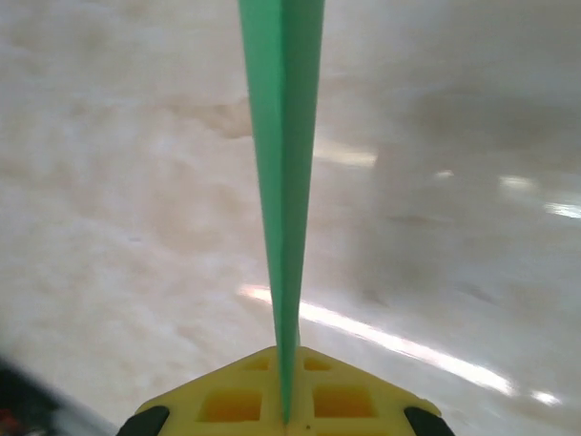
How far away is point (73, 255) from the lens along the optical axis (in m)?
0.305

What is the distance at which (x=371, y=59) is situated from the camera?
0.626 ft

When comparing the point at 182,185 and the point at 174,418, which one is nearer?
the point at 174,418

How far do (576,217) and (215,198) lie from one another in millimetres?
191

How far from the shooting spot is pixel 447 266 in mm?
190

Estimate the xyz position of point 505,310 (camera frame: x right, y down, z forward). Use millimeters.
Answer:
(105, 45, 182)

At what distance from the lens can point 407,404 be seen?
0.063 metres

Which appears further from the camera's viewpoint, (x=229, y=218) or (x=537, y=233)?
(x=229, y=218)

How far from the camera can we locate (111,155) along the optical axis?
0.893 feet

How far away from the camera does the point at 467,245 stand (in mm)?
185

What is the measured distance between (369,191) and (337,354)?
9.8 cm

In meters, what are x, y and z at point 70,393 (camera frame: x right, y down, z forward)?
(-0.202, 0.161, 0.336)

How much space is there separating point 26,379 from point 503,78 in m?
0.461

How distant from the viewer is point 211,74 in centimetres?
22.9

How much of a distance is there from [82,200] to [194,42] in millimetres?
153

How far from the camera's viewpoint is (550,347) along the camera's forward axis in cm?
17.6

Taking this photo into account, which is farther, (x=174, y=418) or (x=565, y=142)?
(x=565, y=142)

